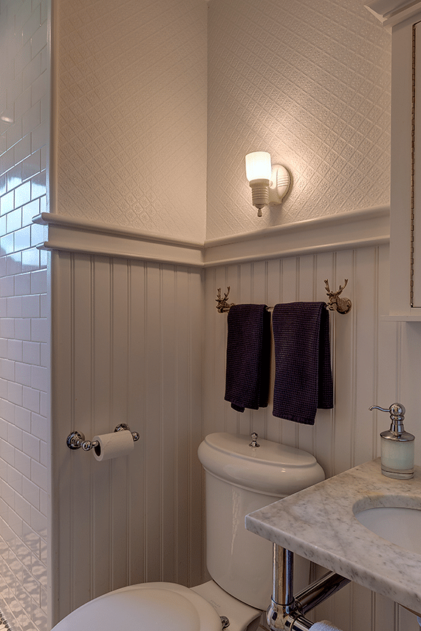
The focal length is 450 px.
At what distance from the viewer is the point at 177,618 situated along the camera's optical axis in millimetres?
1069

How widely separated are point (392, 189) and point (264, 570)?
3.52ft

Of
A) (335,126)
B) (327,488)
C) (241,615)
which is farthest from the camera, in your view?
(335,126)

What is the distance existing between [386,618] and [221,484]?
574 millimetres

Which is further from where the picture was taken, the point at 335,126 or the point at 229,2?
the point at 229,2

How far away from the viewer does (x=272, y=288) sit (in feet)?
5.08

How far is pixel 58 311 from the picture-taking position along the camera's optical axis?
1.37 metres

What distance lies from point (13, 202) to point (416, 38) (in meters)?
1.33

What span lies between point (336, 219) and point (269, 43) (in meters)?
0.75

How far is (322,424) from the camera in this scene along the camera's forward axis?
1355 mm

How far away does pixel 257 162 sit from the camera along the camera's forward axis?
1.50 m

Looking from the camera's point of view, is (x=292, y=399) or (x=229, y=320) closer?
(x=292, y=399)

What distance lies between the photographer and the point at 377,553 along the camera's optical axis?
70 cm

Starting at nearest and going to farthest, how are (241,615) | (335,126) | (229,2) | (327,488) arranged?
(327,488)
(241,615)
(335,126)
(229,2)

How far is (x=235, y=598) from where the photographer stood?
126cm

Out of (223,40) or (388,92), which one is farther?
(223,40)

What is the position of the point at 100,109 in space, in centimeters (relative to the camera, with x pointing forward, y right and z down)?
(152, -36, -66)

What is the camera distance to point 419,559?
691mm

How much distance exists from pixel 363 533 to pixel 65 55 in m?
1.54

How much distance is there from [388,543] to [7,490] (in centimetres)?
143

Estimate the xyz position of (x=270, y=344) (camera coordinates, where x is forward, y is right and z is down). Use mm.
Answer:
(1533, 208, 110)

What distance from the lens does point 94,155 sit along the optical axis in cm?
150

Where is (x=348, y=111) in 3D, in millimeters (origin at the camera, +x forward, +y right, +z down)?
(1359, 405, -586)
